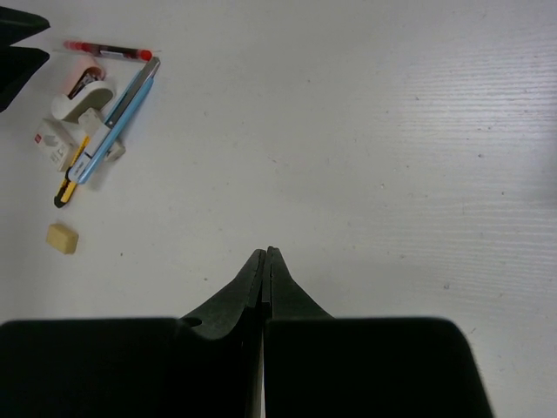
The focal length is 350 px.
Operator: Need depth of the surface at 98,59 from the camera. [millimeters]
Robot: Estimated at 347 millimeters.
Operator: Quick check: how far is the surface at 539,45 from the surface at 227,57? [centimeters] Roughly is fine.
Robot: Around 22 centimeters, point to point.
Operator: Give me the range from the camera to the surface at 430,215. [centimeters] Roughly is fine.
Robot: Somewhere near 24 centimeters.
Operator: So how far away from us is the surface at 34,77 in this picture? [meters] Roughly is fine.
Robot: It's roughly 0.38 meters from the lens.
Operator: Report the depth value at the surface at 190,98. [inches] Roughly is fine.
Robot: Depth: 12 inches.
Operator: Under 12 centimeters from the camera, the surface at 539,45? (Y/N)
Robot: N.
